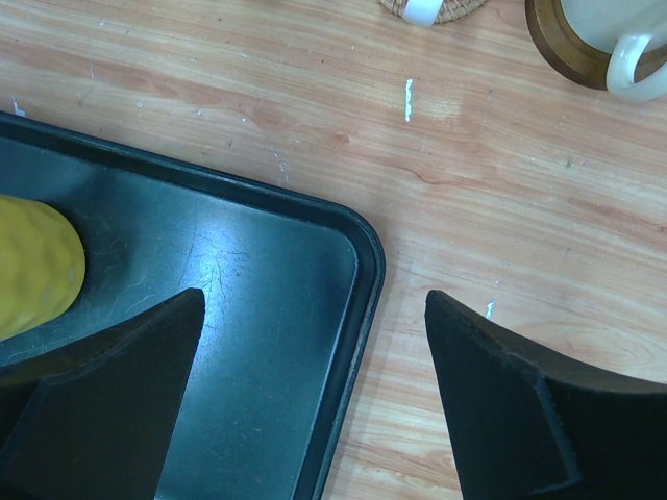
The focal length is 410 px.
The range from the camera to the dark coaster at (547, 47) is 24 centimeters.
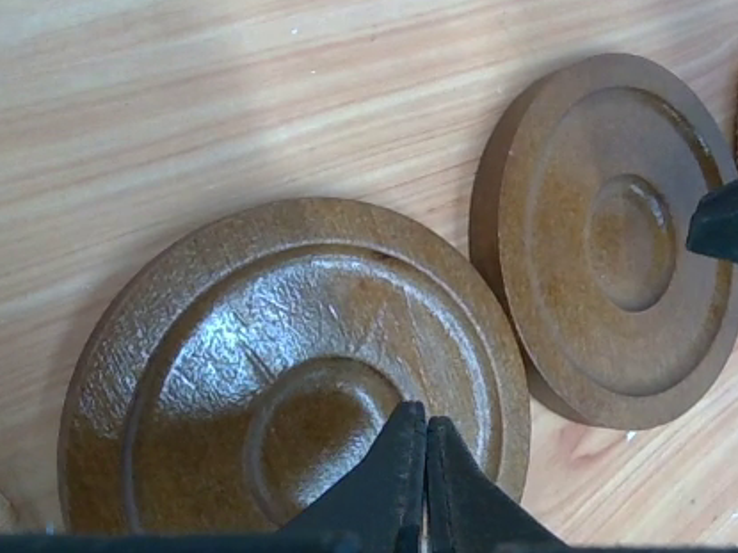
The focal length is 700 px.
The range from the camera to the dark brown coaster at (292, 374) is 15 centimeters.
